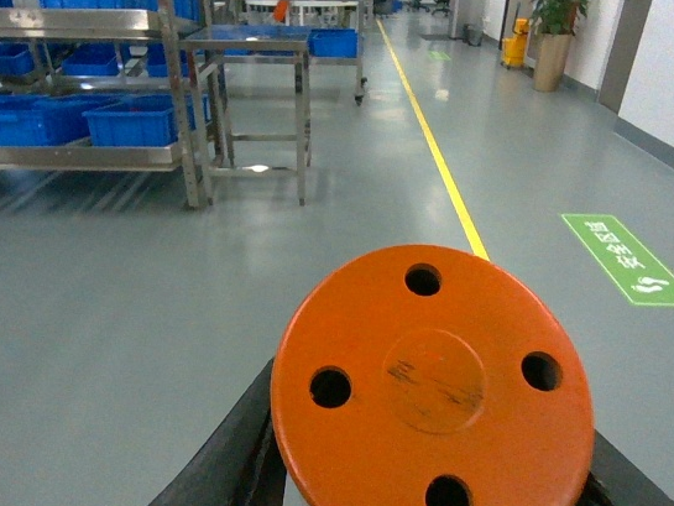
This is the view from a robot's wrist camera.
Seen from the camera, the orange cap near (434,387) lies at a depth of 7 centimetres.
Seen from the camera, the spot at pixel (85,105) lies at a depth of 246 centimetres.
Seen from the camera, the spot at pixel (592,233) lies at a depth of 231 centimetres.
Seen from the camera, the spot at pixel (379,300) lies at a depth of 7 centimetres.
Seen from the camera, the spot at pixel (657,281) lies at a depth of 195 centimetres.
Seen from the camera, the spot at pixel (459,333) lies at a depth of 7 centimetres.
